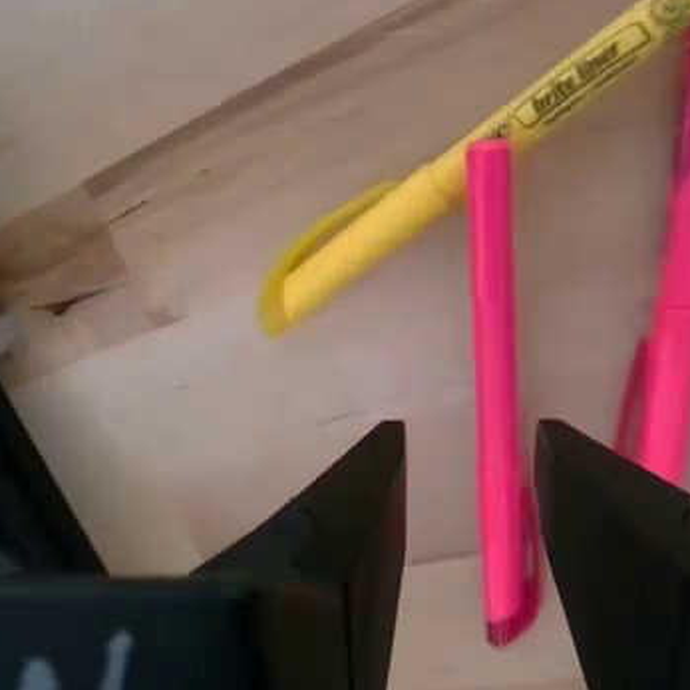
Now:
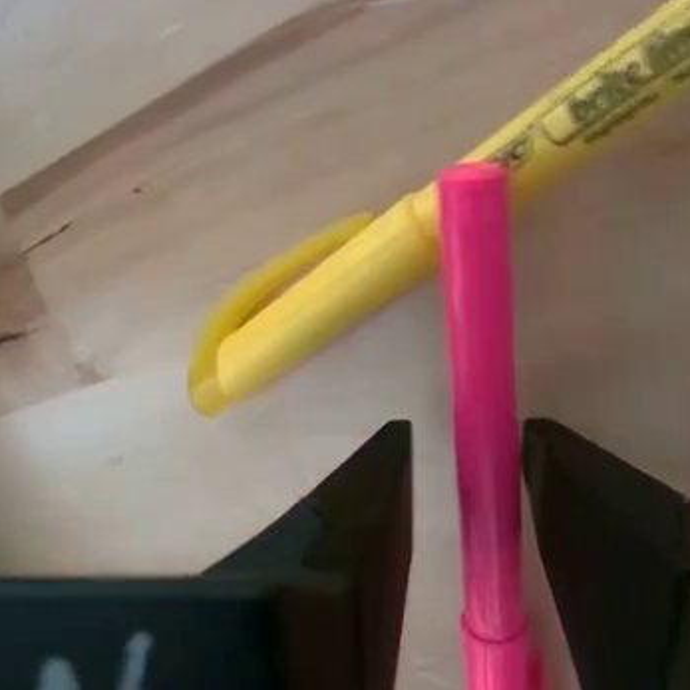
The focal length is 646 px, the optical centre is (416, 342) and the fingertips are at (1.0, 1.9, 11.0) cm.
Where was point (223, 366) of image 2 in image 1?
[287, 294]
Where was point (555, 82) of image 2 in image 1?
[521, 88]
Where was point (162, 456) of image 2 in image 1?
[223, 376]
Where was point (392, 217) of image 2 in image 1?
[416, 181]
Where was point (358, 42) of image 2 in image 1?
[377, 61]
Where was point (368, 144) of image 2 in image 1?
[388, 133]
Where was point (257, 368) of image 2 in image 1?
[313, 295]
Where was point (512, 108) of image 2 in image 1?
[492, 105]
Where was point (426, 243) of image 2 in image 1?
[443, 198]
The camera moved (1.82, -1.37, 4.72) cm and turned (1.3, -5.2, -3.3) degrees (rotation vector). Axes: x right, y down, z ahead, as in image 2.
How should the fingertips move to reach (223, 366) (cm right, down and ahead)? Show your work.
In image 1: (287, 294)
Lens distortion: small
With the camera's turn undone = (287, 294) rotated by (-1.3, 5.2, 3.3) degrees = (350, 304)
Shift in x = 350 - 223 = 127 px
Pixels from centre = 350 - 416 = -66 px
Depth = (focal length * move right - pixels from centre * move ahead) / shift = (646 * 1.82 - (-66) * 4.72) / 127 = (1175.72 - (-311.52)) / 127 = 1487.24 / 127 = 11.7 cm
Right of the camera = (x - centre x) * depth / focal length = (223 - 416) * 11.7 / 646 = -3.5 cm
Down from the camera = (y - centre y) * depth / focal length = (366 - 342) * 11.7 / 646 = 0.4 cm
From the fingertips = (right, down, depth) - fingertips = (-3.5, 0.4, 11.7) - (1.0, 1.9, 11.0) = (-4.5, -1.5, 0.7) cm
Between the fingers? maybe
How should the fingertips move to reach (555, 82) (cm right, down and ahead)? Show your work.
In image 1: (521, 88)
Lens distortion: small
With the camera's turn undone = (521, 88) rotated by (-1.3, 5.2, 3.3) degrees = (595, 108)
Shift in x = 595 - 555 = 40 px
Pixels from centre = 595 - 416 = 179 px
Depth = (focal length * move right - pixels from centre * move ahead) / shift = (646 * 1.82 - 179 * 4.72) / 40 = (1175.72 - 844.88) / 40 = 330.84 / 40 = 8.3 cm
Right of the camera = (x - centre x) * depth / focal length = (555 - 416) * 8.3 / 646 = 1.8 cm
Down from the camera = (y - centre y) * depth / focal length = (82 - 342) * 8.3 / 646 = -3.3 cm
From the fingertips = (right, down, depth) - fingertips = (1.8, -3.3, 8.3) - (1.0, 1.9, 11.0) = (0.8, -5.2, -2.7) cm
Between the fingers? no
